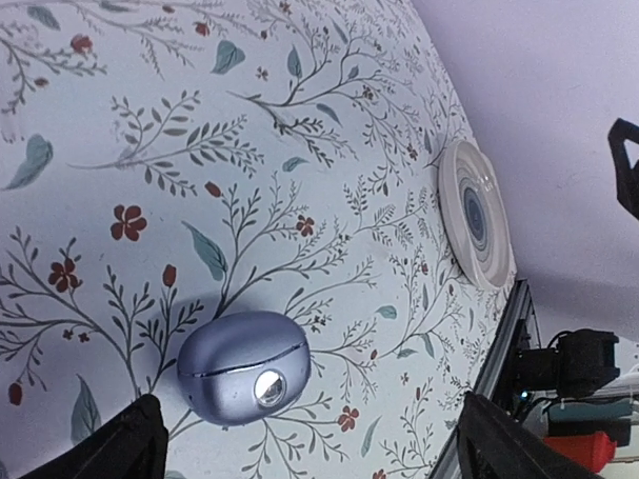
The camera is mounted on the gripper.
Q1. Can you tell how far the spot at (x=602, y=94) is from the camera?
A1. 41.4 centimeters.

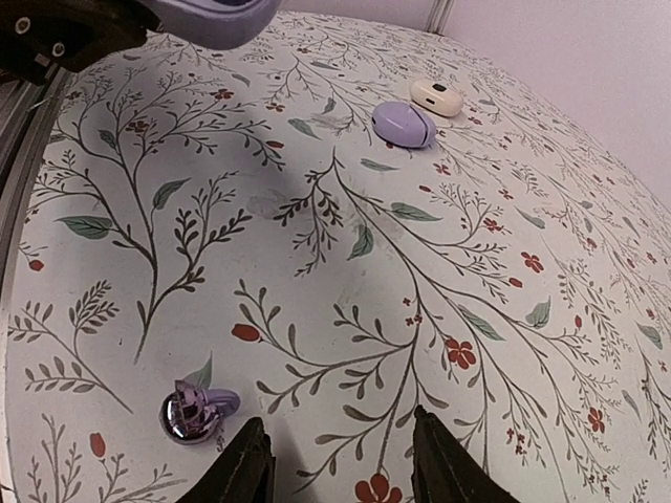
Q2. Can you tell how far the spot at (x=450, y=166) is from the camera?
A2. 25.5 centimeters.

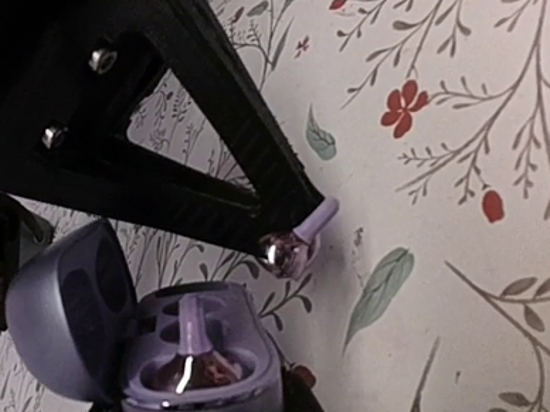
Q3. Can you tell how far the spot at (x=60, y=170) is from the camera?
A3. 10.5 centimeters.

